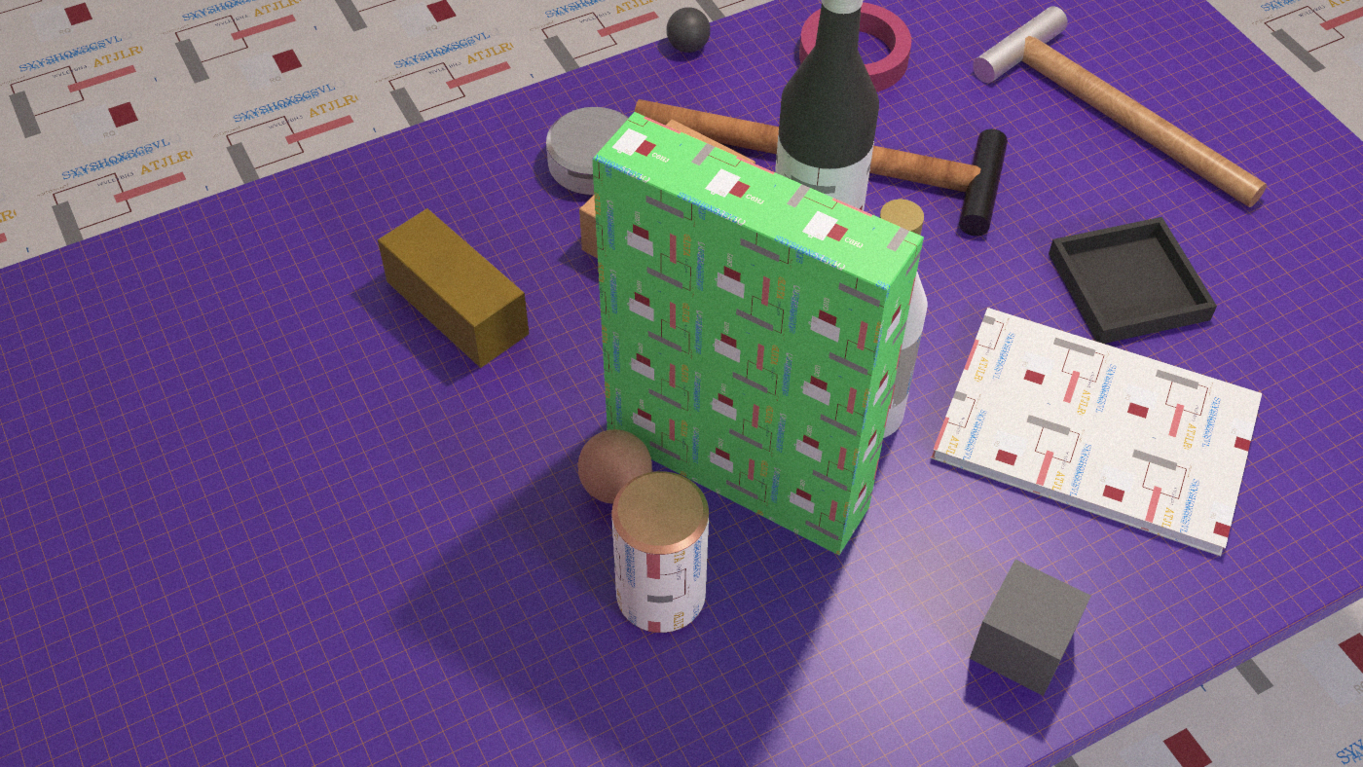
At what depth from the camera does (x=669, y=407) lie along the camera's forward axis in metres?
1.135

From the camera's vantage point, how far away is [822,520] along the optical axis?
1133 millimetres

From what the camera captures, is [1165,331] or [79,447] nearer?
[79,447]

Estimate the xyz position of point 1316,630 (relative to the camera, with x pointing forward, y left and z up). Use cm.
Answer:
(189.2, -78.6, -30.5)

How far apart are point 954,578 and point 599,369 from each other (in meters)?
0.335

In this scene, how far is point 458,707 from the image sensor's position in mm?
1081

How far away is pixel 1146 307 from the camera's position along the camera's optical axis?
130.0cm

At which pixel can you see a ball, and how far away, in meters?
(688, 29), 1.456 meters

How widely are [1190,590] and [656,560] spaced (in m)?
0.414

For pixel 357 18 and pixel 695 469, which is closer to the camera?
pixel 695 469

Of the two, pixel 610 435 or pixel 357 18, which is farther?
pixel 357 18

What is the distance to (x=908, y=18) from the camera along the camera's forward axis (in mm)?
1522

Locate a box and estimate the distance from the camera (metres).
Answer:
(749,326), 1.006 metres

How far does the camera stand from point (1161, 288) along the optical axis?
4.304 ft

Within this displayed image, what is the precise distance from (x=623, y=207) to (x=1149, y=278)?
552 mm

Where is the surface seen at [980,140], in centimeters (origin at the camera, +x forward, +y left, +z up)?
(139.1, -27.2, 22.1)

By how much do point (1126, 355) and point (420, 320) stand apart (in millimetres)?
588

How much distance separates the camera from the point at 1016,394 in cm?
123.2

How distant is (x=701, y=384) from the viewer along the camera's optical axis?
1089 millimetres
